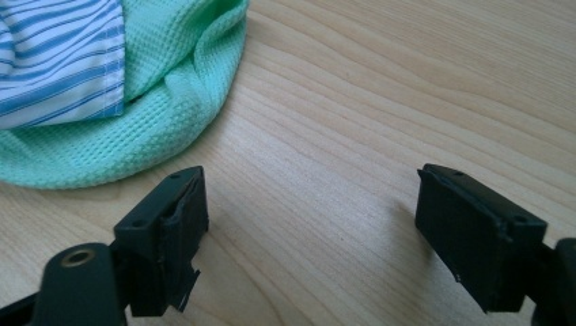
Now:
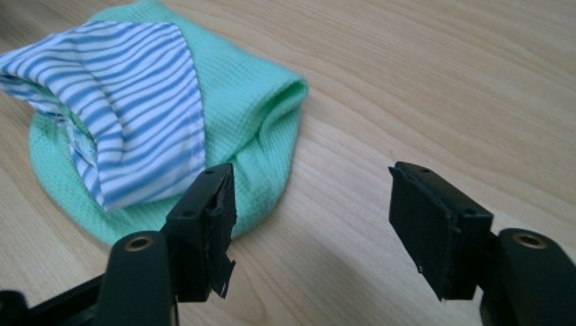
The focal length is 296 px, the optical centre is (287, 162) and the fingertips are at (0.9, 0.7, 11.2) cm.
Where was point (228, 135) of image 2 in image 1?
[153, 52]
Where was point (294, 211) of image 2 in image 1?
[231, 137]
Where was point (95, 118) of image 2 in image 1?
out of view
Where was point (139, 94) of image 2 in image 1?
[45, 9]
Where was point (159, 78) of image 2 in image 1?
out of view
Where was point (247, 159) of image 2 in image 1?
[176, 80]
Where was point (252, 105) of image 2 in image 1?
[179, 13]
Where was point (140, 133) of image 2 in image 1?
[41, 50]
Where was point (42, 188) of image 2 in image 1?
out of view
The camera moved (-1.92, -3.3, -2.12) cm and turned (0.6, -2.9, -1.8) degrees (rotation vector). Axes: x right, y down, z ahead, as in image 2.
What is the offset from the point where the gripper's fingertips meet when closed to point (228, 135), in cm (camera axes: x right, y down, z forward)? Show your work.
Same point in image 1: (153, 52)
Lens distortion: small
Corrected for the turn = (153, 52) rotated by (-0.6, 2.9, 1.8) degrees = (174, 54)
Parallax in y = 54 - 135 = -81 px
Pixels from centre = 54 - 162 = -108 px
Depth = (focal length * move down - pixels from centre * move ahead) / parallax = (296 * (-3.3) - (-108) * (-2.12)) / (-81) = (-976.8 - 228.96) / (-81) = -1205.76 / (-81) = 14.9 cm
Right of the camera = (x - centre x) * depth / focal length = (228 - 287) * 14.9 / 296 = -3.0 cm
Down from the camera = (y - centre y) * depth / focal length = (135 - 162) * 14.9 / 296 = -1.4 cm
From the fingertips = (right, down, depth) - fingertips = (-3.0, -1.4, 14.9) - (0.9, 0.7, 11.2) = (-3.9, -2.1, 3.7) cm
Between the fingers? no
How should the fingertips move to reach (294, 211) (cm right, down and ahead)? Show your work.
Same point in image 1: (231, 137)
Lens distortion: small
Corrected for the turn = (231, 137) rotated by (-0.6, 2.9, 1.8) degrees = (247, 139)
Parallax in y = 139 - 211 = -72 px
Pixels from centre = 139 - 162 = -23 px
Depth = (focal length * move down - pixels from centre * move ahead) / parallax = (296 * (-3.3) - (-23) * (-2.12)) / (-72) = (-976.8 - 48.76) / (-72) = -1025.56 / (-72) = 14.2 cm
Right of the camera = (x - centre x) * depth / focal length = (294 - 287) * 14.2 / 296 = 0.3 cm
Down from the camera = (y - centre y) * depth / focal length = (211 - 162) * 14.2 / 296 = 2.4 cm
From the fingertips = (right, down, depth) - fingertips = (0.3, 2.4, 14.2) - (0.9, 0.7, 11.2) = (-0.6, 1.7, 3.0) cm
Between the fingers? no
